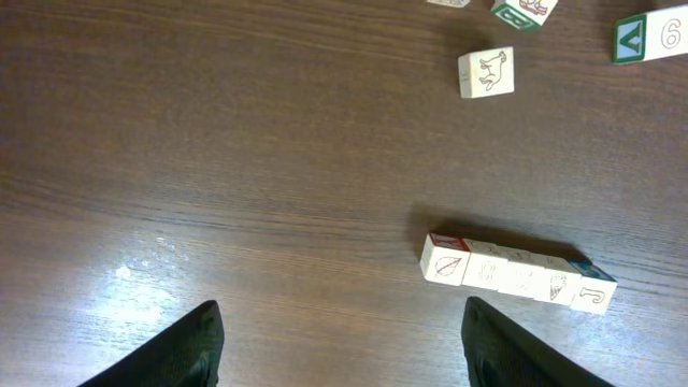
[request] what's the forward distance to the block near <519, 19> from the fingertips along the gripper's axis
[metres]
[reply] 0.196
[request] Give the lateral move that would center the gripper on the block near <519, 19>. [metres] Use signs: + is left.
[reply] -0.120
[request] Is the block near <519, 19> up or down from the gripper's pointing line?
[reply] up
